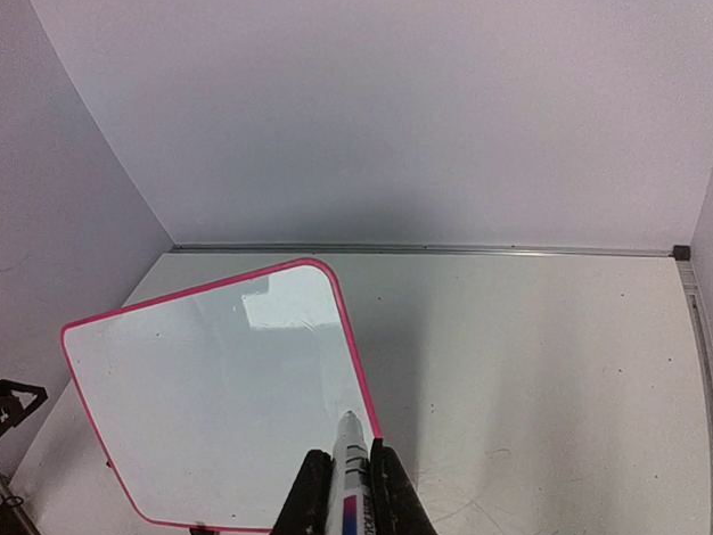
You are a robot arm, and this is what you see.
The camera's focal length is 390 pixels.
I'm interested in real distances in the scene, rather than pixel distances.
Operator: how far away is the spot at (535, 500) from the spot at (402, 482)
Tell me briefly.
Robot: I'd say 14 inches.
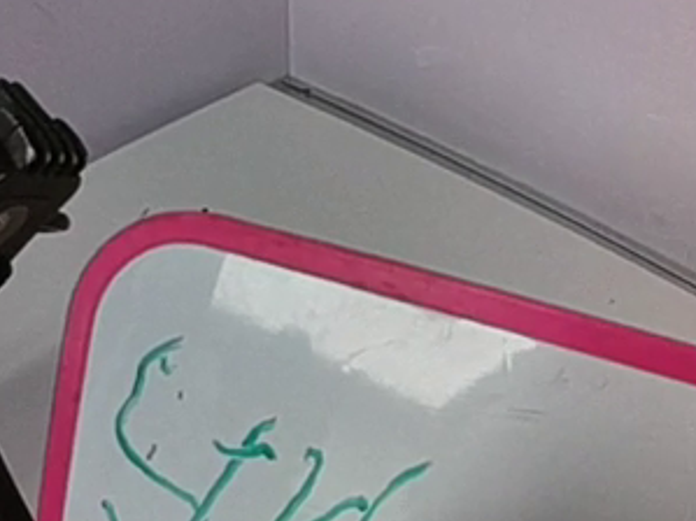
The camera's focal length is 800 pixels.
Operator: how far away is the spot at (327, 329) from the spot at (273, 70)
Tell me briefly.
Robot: I'd say 27 inches.
